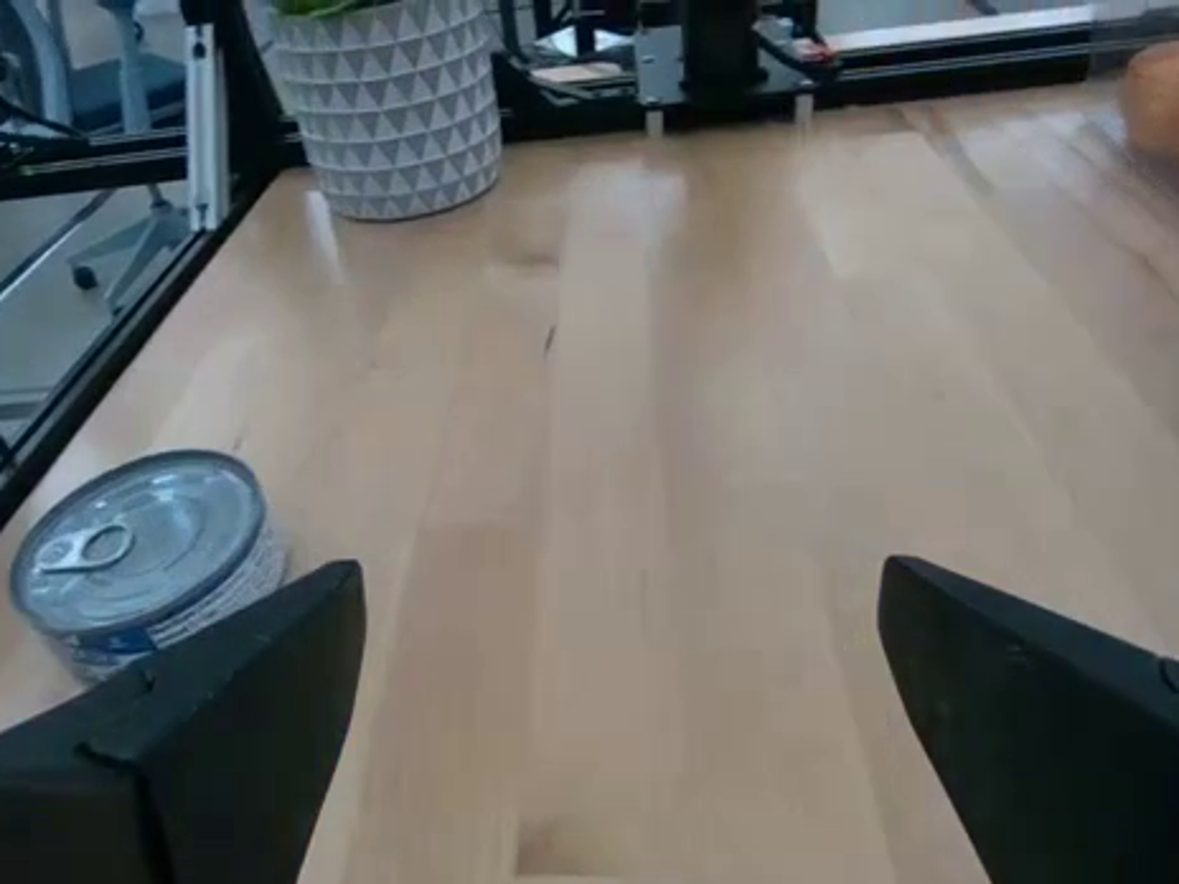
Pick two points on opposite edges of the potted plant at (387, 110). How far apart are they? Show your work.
Physical size ≈ 12.9 cm
Edge pixels: (290, 110), (496, 110)
Size in the image = 496 - 290 = 206 px
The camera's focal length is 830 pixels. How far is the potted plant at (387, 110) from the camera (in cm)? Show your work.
Depth = focal length × physical size / size in the image = 830 × 12.9 / 206 = 52.0 cm
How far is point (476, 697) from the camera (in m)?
0.254
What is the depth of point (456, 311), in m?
0.437
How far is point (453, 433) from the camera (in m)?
0.357
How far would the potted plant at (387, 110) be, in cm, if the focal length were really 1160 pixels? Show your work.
Depth = focal length × physical size / size in the image = 1160 × 12.9 / 206 = 72.6 cm
